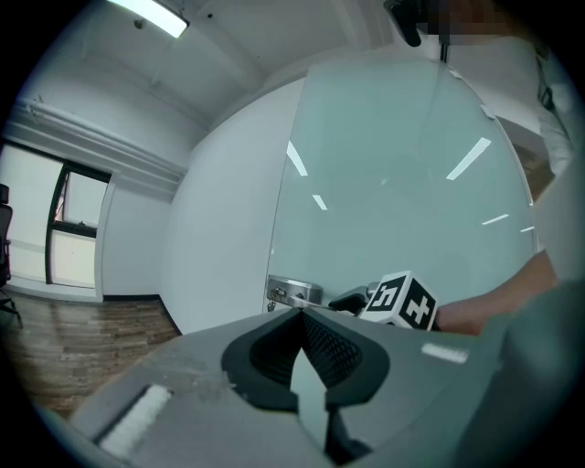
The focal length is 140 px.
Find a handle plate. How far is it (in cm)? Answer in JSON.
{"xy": [292, 292], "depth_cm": 35.6}
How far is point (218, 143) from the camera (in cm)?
110.3
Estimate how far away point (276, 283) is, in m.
0.381
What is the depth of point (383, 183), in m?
0.335
